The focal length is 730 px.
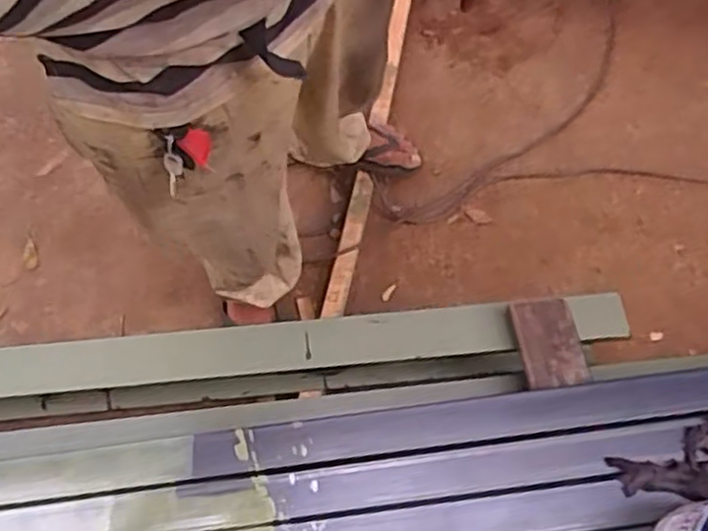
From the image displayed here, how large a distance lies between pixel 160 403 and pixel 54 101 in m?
0.74

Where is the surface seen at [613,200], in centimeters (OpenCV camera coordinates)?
(52.3, -13.6, 153.1)

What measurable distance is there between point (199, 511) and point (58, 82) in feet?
2.00

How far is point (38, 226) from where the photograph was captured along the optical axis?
1.40m

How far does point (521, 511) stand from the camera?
99.3cm

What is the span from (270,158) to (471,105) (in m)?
0.95

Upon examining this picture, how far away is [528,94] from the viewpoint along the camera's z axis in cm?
163.4

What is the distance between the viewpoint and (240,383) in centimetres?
126.5

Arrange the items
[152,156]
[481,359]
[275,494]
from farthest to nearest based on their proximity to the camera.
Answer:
[481,359], [275,494], [152,156]

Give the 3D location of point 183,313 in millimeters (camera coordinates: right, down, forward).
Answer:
(-330, 91, 1386)

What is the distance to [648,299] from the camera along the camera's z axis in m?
1.43

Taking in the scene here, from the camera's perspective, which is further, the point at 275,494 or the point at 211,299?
the point at 211,299

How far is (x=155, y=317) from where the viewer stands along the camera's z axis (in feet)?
4.46

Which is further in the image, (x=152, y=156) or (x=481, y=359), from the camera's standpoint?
(x=481, y=359)

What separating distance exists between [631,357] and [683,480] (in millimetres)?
380

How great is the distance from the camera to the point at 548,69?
1661mm

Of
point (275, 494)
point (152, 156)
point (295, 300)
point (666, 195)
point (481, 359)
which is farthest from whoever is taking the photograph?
point (666, 195)

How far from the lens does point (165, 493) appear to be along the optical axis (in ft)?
3.15

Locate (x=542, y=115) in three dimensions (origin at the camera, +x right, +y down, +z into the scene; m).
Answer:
(0.402, -0.325, 1.595)

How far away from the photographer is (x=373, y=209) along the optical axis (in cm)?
145.1

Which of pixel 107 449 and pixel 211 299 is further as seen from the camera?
pixel 211 299

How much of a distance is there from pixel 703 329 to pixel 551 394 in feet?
1.60

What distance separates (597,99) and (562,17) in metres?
0.24
